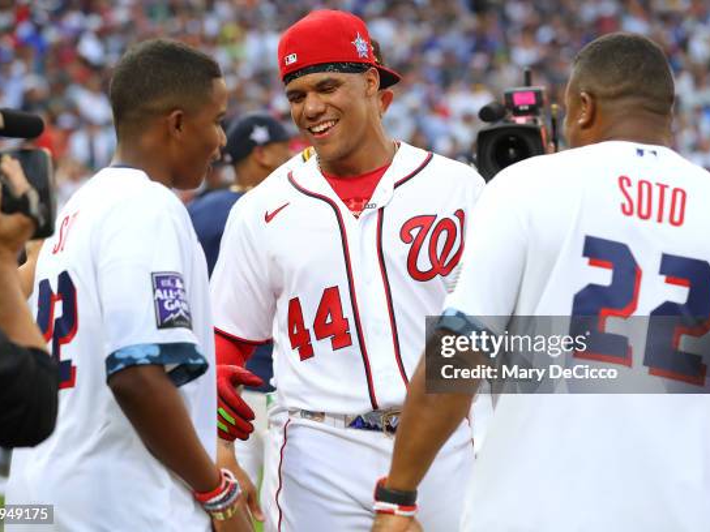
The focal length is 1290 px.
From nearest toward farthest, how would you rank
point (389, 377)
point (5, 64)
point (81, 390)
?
point (81, 390), point (389, 377), point (5, 64)

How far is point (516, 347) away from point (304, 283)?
4.15 ft

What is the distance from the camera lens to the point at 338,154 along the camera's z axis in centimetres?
487

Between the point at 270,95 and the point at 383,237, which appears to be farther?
the point at 270,95

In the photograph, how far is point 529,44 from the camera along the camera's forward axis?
25.1 metres

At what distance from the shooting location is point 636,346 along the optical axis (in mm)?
3540

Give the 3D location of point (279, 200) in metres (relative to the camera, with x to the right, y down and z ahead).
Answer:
(-0.28, -0.25, 4.84)

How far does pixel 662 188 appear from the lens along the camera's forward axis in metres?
3.58

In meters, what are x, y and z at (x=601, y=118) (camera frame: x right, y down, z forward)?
(0.73, -0.44, 3.81)

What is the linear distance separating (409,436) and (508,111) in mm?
2367

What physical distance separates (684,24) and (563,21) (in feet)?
8.75

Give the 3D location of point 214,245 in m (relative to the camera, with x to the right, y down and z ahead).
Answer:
(-0.80, -0.12, 7.38)

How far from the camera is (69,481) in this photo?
11.6 ft

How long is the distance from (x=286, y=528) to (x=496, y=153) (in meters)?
1.73

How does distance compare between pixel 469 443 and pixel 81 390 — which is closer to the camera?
pixel 81 390

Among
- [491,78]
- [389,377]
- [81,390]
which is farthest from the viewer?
[491,78]

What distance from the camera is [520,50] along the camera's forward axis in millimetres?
25050

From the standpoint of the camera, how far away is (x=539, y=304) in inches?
139

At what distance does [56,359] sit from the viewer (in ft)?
11.8

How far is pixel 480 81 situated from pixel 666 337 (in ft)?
68.0

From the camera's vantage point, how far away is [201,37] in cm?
2204

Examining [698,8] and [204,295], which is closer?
[204,295]

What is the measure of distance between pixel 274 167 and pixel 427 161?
10.2 ft
